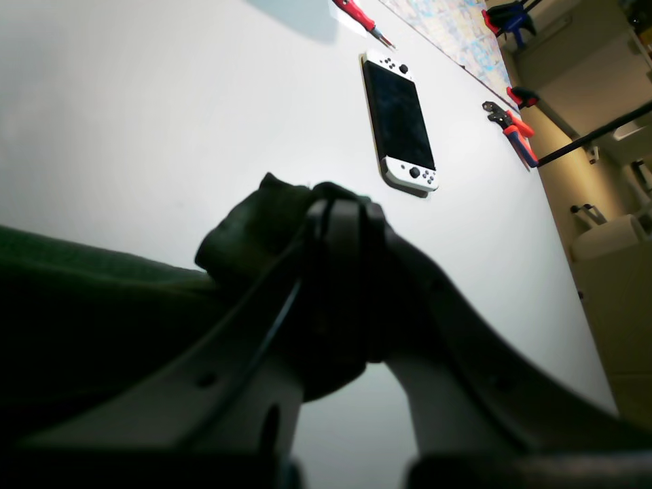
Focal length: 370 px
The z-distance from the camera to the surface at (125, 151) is 32.5cm.
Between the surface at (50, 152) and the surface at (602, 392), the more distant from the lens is the surface at (602, 392).
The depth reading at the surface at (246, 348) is 6.6cm.
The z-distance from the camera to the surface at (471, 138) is 73.8cm.
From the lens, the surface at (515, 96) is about 98.7cm away.
